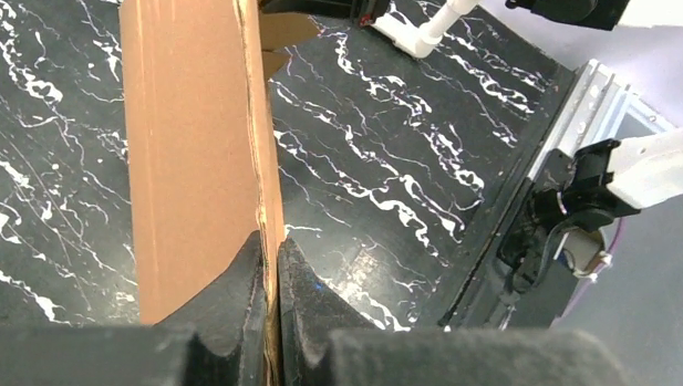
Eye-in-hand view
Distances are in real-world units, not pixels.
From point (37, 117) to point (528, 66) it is 70 cm.
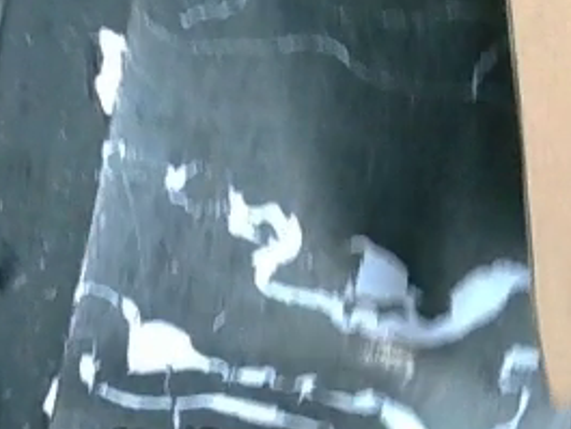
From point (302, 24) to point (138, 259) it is 7 cm.
